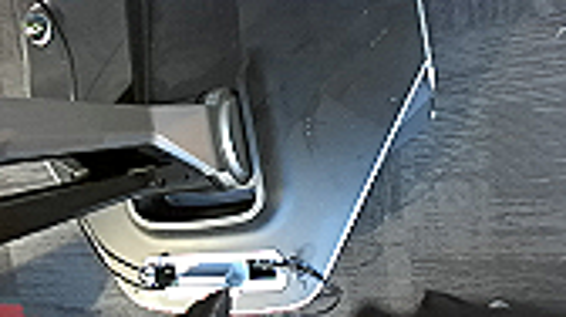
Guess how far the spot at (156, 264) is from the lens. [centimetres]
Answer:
45 cm
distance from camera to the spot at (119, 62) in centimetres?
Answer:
47 cm
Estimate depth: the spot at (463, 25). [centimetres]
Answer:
59 cm
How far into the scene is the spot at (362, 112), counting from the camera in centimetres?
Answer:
37 cm
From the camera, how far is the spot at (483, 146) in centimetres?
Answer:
60 cm
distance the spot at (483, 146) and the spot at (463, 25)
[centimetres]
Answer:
25 cm
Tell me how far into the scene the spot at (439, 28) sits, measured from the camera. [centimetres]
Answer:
60 cm
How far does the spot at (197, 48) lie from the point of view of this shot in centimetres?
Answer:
47 cm
